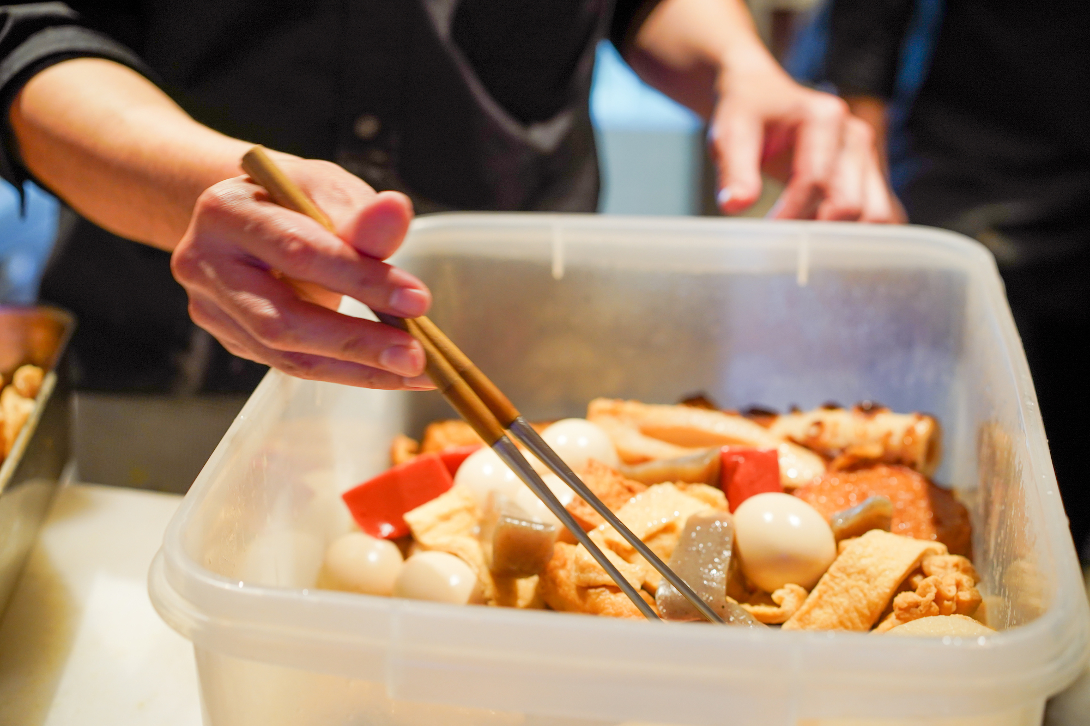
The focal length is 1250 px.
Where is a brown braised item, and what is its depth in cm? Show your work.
Position in the image: (693, 435)
Edges: (586, 415), (824, 463)
Size in the image = sqrt((824 - 586)^2 + (463 - 415)^2) = 243 px
Real size: about 12.5 cm
Depth = focal length * real size / size in the image = 1250 * 12.5 / 243 = 64.3 cm
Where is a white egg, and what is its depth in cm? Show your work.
Position in the image: (781, 541)
Edges: (736, 509), (824, 571)
Size in the image = sqrt((824 - 736)^2 + (571 - 509)^2) = 108 px
Real size: about 4.6 cm
Depth = focal length * real size / size in the image = 1250 * 4.6 / 108 = 53.2 cm
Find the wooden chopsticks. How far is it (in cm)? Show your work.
Position in the image: (487, 411)
Edges: (248, 153), (713, 620)
Size in the image = sqrt((713 - 248)^2 + (620 - 153)^2) = 659 px
Real size: about 25.4 cm
Depth = focal length * real size / size in the image = 1250 * 25.4 / 659 = 48.2 cm
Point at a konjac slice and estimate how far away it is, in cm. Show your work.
Position in the image: (703, 571)
Edges: (701, 619), (705, 511)
Size in the image = sqrt((705 - 701)^2 + (619 - 511)^2) = 108 px
Real size: about 4.4 cm
Depth = focal length * real size / size in the image = 1250 * 4.4 / 108 = 50.9 cm
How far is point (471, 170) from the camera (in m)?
0.766
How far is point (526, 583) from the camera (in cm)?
54.5
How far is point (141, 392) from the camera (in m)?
0.778
